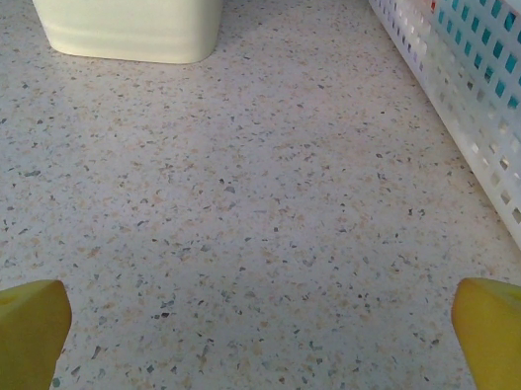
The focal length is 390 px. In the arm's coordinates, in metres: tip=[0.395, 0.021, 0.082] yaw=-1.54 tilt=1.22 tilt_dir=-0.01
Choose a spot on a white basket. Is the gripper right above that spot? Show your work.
White basket: at (490, 94)
Going straight down, the gripper lands at: (241, 377)
Error right in the image ≈ 0.112 m
Error up in the image ≈ 0.108 m
Image right, in the arm's axes = (cos(yaw), sin(yaw)) = (cos(-1.54), sin(-1.54)) = (0.031, -1.000)
Image up, in the arm's axes = (-sin(yaw), cos(yaw)) = (1.000, 0.031)
Move = error right * image right + error up * image up = 0.112 * (0.031, -1.000) + 0.108 * (1.000, 0.031) = (0.111, -0.109) m
New position = tip + move = (0.395, 0.021) + (0.111, -0.109) = (0.506, -0.088) m
Length of the move = sqrt(0.111^2 + (-0.109)^2) = 0.156 m
Lined up (within 0.02 m)? 0.156 >= 0.02, so no
